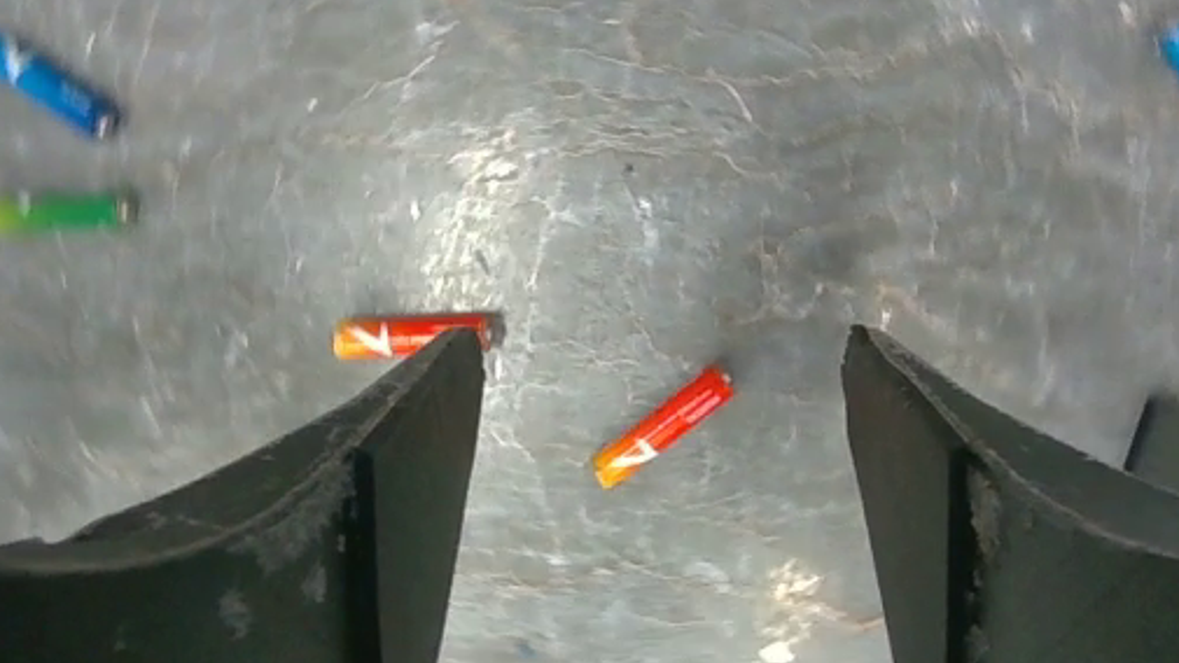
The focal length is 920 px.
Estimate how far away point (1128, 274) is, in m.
0.236
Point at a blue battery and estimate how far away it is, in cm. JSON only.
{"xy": [5, 57], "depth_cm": 25.2}
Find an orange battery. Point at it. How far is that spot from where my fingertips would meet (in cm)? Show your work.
Where the fingertips would meet: at (659, 351), depth ~ 14.9 cm
Orange battery: at (710, 388), depth ~ 24.1 cm
Forward = object depth - fingertip depth = 24.1 - 14.9 = 9.2 cm
Right of the fingertips ~ 1.2 cm
Down from the fingertips ~ 2.1 cm
Distance = sqrt(forward**2 + right**2 + down**2) = sqrt(9.2**2 + 1.2**2 + 2.1**2) = 9.5 cm
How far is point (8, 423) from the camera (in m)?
0.269
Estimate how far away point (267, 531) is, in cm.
7.4
